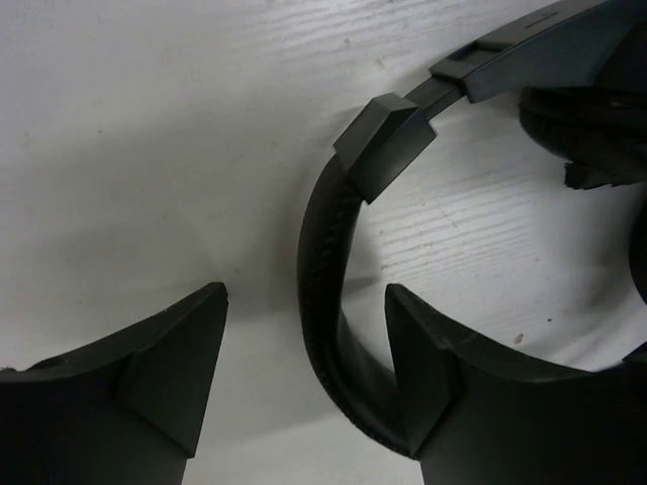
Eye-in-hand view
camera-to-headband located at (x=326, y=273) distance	11.4 centimetres
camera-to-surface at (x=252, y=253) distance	14.8 centimetres
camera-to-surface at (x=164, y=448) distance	9.2 centimetres
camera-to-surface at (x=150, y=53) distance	11.9 centimetres
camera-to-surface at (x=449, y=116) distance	13.7 centimetres
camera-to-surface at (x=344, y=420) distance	18.6 centimetres
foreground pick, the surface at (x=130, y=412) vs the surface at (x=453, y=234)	The surface at (x=130, y=412)
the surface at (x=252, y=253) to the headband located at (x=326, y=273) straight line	4.4 centimetres
